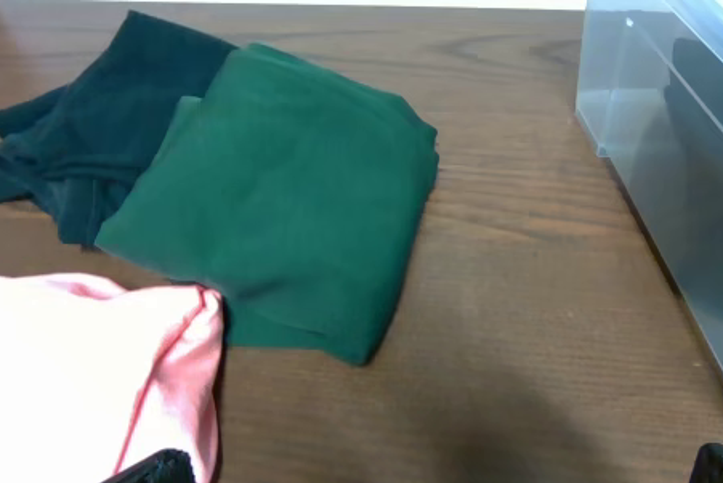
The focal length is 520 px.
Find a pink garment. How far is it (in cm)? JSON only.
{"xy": [64, 361], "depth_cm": 20.1}
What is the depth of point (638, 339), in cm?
26.4
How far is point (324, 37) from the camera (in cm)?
49.7
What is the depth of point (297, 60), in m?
0.29
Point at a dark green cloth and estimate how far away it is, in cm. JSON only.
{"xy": [271, 211], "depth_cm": 23.8}
